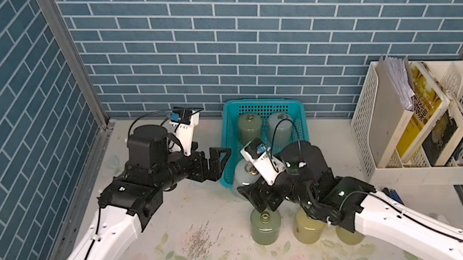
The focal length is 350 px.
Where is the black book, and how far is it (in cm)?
(443, 139), 100.3 cm
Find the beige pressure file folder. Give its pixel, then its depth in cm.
(391, 116), 84.4 cm
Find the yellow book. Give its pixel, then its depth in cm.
(430, 100), 94.5 cm
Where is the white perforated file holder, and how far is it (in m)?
(413, 121), 1.016 m
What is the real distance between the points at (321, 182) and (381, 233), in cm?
12.5
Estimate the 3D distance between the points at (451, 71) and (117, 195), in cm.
98.0
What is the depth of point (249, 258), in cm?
91.7
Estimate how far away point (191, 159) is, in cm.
68.5
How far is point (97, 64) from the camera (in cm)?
109.8
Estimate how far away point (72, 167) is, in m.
1.079
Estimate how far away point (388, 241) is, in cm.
54.0
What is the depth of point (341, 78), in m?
1.140
